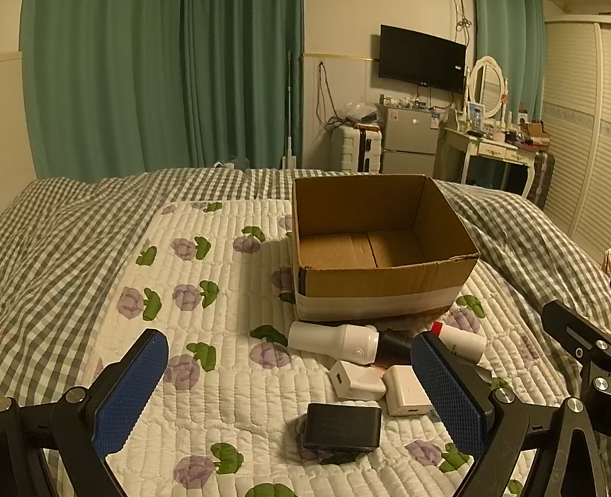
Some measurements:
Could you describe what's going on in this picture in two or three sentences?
An open, seemingly empty cardboard box sits on a bed, with several small white and black objects lying in front of it. Two gripper jaws with blue pads reach in from the lower part of the view. Behind the bed are green curtains, a wall-mounted screen, a small fridge and a white dressing table with a mirror.
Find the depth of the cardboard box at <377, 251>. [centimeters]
46.7cm
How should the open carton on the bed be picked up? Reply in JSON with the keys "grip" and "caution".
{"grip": "pinch one of the upright side walls near the top edge", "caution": "squeeze gently so the cardboard doesn't bend, and lift clear of the small items in front"}
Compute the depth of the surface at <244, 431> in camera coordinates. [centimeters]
23.2cm
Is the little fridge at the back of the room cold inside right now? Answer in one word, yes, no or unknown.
Unknown
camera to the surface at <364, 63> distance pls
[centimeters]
188.7cm
